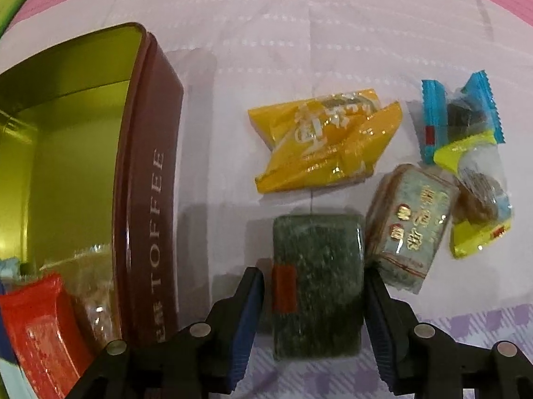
Is the dark green snack wider than what fits between fingers that open to 1.8 cm? Yes or no?
Answer:
yes
The yellow snack packet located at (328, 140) stays where it is. Does the dark green snack need to move up or down in the image to get there?
Answer:
up
